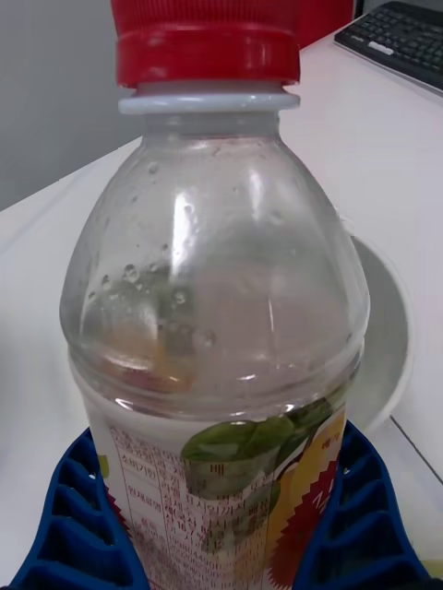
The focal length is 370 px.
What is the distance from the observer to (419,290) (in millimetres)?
488

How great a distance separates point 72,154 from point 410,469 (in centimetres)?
99.7

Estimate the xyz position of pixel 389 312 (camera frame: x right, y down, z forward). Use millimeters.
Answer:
(131, 11, 277)

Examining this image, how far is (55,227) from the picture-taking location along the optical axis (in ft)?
2.22

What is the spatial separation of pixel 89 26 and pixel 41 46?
0.419ft

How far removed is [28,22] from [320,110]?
632mm

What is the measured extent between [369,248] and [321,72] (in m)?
0.65

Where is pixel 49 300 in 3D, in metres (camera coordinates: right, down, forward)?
(-0.279, 0.005, 0.599)

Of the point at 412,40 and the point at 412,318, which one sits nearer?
the point at 412,318

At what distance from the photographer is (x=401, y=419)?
422 millimetres

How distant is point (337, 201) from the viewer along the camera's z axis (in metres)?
0.58

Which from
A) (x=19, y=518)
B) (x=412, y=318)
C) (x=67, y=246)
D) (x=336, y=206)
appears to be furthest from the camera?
(x=67, y=246)

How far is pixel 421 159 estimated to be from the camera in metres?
0.59

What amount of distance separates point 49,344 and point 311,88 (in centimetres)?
70.2

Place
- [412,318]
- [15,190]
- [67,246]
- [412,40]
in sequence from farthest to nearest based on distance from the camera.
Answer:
1. [15,190]
2. [412,40]
3. [67,246]
4. [412,318]

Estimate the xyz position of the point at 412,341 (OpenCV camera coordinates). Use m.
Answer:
(0.130, 0.029, 0.241)

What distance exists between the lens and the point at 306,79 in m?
0.76

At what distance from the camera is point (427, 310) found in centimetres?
47.5

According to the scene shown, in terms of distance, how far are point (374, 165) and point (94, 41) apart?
2.358 ft

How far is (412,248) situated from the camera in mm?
520

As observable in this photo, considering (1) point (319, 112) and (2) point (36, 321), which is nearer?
(2) point (36, 321)

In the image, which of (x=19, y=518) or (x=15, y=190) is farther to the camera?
(x=15, y=190)

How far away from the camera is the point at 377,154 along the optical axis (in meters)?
0.62
